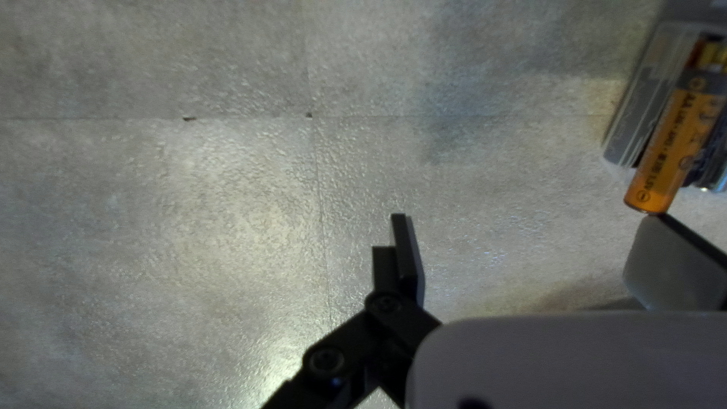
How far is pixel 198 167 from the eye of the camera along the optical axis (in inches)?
7.31

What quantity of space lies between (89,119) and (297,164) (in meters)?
0.092

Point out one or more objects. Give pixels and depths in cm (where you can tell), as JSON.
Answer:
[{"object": "darker battery", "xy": [710, 168], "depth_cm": 14.3}, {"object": "clear container", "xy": [637, 125]}]

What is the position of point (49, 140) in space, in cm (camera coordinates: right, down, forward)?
(-14.2, -3.3, 18.2)

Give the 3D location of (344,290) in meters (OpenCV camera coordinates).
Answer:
(-0.009, 0.044, 0.223)

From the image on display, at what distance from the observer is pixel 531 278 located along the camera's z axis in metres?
0.212

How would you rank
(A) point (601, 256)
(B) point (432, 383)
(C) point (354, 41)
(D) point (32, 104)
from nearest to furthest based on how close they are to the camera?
(B) point (432, 383) → (C) point (354, 41) → (D) point (32, 104) → (A) point (601, 256)

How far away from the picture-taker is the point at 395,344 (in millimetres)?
97

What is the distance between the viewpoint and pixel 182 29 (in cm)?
15.3

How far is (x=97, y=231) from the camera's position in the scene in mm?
209

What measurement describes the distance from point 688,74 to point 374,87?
4.18 inches

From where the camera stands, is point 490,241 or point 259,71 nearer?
point 259,71

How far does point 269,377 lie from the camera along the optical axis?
0.270 metres

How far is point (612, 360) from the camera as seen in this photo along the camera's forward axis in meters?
0.071

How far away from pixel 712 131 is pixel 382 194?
124 mm

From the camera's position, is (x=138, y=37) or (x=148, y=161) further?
(x=148, y=161)

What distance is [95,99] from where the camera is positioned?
170mm

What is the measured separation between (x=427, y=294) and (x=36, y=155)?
0.205 m
